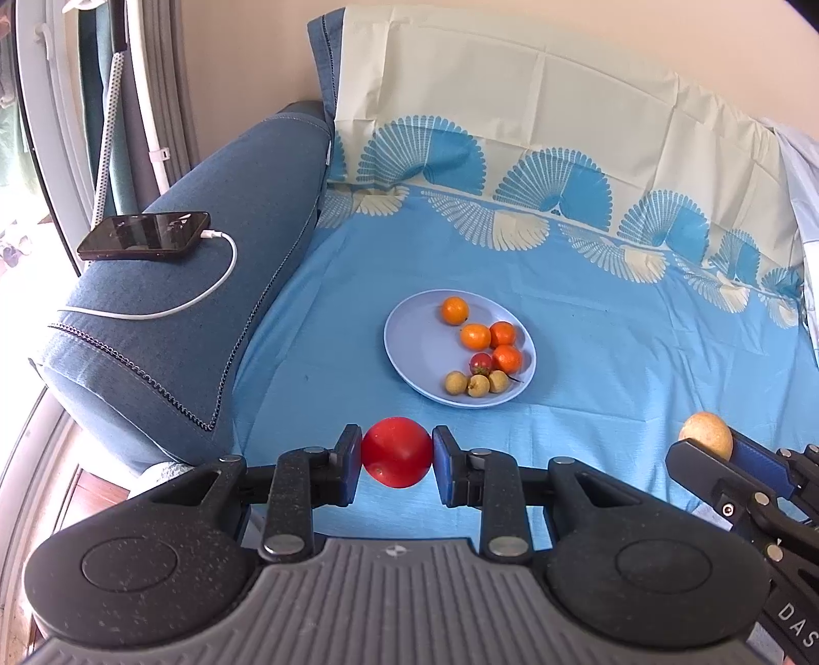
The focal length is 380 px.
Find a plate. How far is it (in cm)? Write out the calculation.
Location: (425, 349)
Opposite edges: (384, 330), (535, 367)
Apparent span = sqrt((535 - 384)^2 + (367 - 330)^2) = 155 px
Actual span: about 19.8 cm
Distance = focal length * actual span / apparent span = 380 * 19.8 / 155 = 48.5 cm
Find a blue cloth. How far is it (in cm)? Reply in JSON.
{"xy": [629, 356], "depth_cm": 51.2}
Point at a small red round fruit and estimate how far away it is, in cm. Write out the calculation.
Location: (396, 448)
Opposite edges: (379, 481), (415, 422)
Apparent span = sqrt((415 - 379)^2 + (481 - 422)^2) = 69 px
Actual span: about 2.7 cm
Distance = focal length * actual span / apparent span = 380 * 2.7 / 69 = 14.9 cm
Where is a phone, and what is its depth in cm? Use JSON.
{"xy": [157, 236], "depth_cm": 32.8}
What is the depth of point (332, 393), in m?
0.43
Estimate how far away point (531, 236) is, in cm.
69.0
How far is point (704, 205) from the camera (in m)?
0.63
